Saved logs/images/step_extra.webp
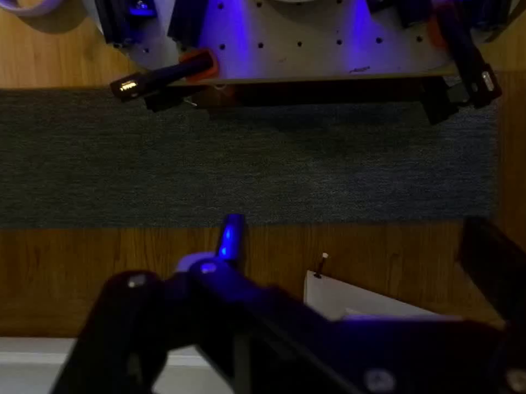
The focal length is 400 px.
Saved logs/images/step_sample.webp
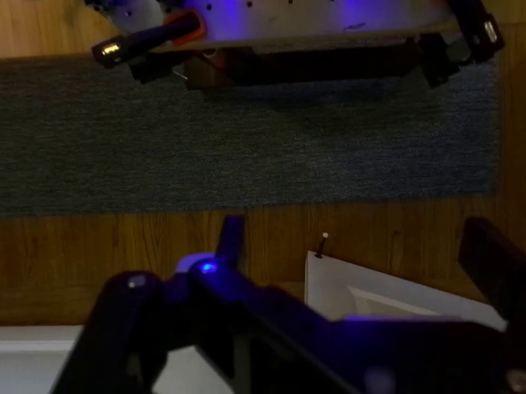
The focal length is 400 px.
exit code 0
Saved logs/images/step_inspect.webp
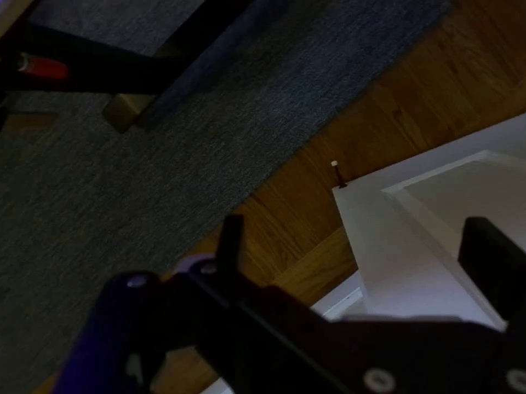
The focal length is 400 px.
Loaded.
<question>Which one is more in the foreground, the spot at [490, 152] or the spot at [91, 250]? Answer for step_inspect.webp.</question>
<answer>Between the spot at [490, 152] and the spot at [91, 250], the one closer to the camera is the spot at [490, 152].</answer>
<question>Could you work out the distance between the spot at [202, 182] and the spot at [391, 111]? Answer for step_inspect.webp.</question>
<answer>From the spot at [202, 182] to the spot at [391, 111] it is 0.64 meters.</answer>
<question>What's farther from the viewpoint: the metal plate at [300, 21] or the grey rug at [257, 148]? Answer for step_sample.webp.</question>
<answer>Out of the metal plate at [300, 21] and the grey rug at [257, 148], the one further from the camera is the grey rug.</answer>
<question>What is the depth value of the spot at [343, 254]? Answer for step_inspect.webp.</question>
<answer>Along the camera's viewing axis, the spot at [343, 254] is 1.33 meters out.</answer>
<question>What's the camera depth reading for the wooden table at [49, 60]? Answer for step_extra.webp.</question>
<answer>Seen from the camera, the wooden table at [49, 60] lies at a depth of 0.48 meters.</answer>
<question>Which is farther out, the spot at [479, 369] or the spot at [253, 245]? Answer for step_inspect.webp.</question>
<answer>Comparing the spot at [479, 369] with the spot at [253, 245], the object at greater depth is the spot at [253, 245].</answer>
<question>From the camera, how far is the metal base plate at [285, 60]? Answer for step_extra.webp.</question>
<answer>From the lens, the metal base plate at [285, 60] is about 0.44 meters away.</answer>
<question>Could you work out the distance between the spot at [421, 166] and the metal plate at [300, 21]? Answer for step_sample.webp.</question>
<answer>The vector from the spot at [421, 166] to the metal plate at [300, 21] has a length of 1.02 meters.</answer>
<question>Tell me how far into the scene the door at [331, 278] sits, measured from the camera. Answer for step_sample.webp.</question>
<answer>The distance from the camera to the door at [331, 278] is 1.22 meters.</answer>
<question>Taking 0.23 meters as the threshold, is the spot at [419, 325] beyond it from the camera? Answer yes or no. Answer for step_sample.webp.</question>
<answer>No</answer>
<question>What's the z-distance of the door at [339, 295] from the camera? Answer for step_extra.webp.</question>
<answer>The distance between the lens and the door at [339, 295] is 1.31 meters.</answer>
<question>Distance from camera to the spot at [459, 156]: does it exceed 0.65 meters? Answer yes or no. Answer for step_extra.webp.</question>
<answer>Yes</answer>
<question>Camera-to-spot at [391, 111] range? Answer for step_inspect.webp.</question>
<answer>The scene depth at the spot at [391, 111] is 1.23 meters.</answer>
